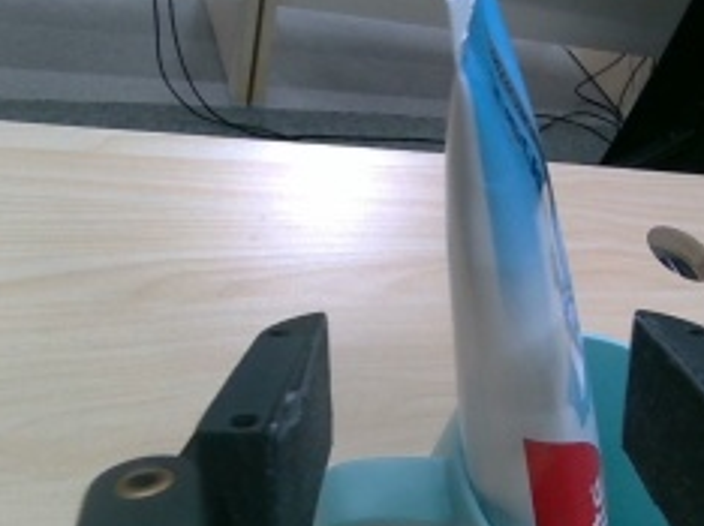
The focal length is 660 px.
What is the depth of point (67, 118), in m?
1.261
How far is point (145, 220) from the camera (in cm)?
30.1
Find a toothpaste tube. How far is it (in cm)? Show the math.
Position in the image: (528, 407)
Edge pixels: (451, 305), (571, 290)
Size in the image = √((571 − 451)² + (305 − 290)²) = 121 px
True size ≈ 2.2 cm
Depth = focal length × true size / size in the image = 660 × 2.2 / 121 = 12.0 cm
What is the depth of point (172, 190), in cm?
31.9
